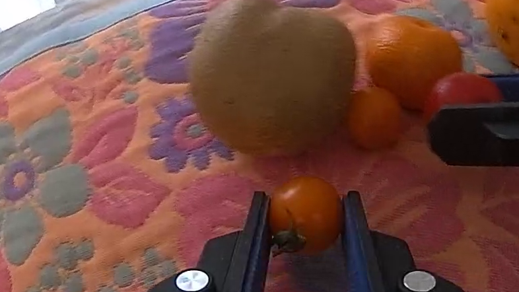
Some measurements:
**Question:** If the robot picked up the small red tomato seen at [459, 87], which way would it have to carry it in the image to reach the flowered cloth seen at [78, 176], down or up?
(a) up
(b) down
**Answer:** (b) down

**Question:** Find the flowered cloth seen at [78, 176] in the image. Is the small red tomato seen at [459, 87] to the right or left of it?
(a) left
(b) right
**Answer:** (b) right

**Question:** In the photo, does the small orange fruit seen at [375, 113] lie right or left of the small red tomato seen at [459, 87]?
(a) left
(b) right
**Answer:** (a) left

